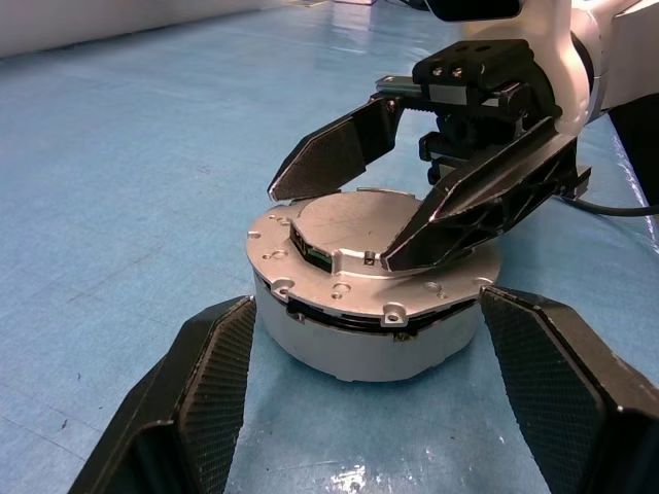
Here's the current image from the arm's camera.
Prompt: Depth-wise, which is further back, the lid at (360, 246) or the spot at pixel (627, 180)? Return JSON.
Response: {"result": "spot at pixel (627, 180)"}

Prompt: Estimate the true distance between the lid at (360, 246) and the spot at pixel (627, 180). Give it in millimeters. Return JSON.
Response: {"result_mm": 248}

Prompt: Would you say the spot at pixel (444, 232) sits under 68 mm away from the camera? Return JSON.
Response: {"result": false}

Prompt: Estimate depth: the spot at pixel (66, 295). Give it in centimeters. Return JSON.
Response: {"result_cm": 16.3}

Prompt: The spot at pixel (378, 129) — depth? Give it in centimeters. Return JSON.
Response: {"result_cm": 17.9}

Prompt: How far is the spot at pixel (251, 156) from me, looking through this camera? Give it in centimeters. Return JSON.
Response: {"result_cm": 25.9}

